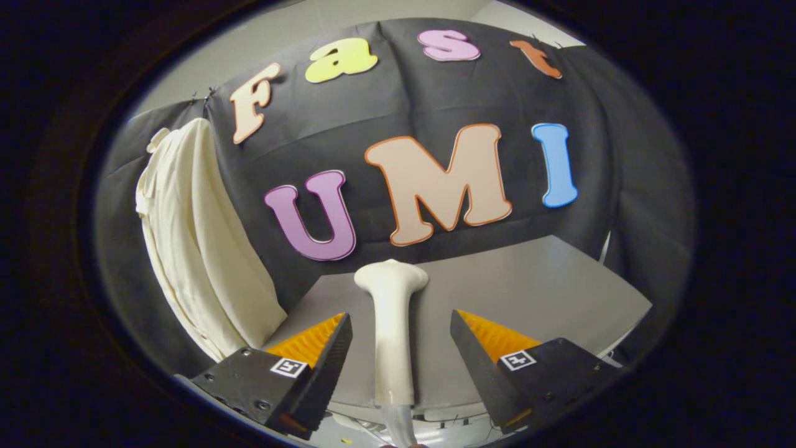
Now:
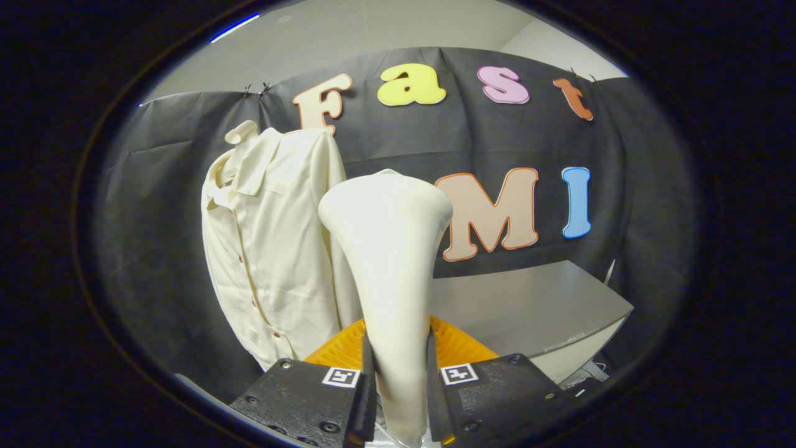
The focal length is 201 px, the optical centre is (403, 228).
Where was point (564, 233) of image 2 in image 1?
[545, 201]
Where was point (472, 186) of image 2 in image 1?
[414, 151]
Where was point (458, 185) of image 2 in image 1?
[395, 151]
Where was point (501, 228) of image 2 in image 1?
[460, 200]
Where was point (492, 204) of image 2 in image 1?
[443, 170]
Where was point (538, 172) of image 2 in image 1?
[500, 129]
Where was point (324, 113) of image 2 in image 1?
[255, 104]
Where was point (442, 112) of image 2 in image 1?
[373, 77]
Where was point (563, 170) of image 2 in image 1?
[533, 127]
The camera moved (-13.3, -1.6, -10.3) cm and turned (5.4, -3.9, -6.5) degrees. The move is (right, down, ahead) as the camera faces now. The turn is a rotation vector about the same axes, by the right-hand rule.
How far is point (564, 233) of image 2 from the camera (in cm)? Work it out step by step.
In image 1: (545, 201)
Lens distortion: too large to triangulate
Depth ≈ 56.2 cm
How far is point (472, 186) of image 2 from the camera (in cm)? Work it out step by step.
In image 1: (414, 151)
Lens distortion: too large to triangulate
Depth ≈ 59.3 cm
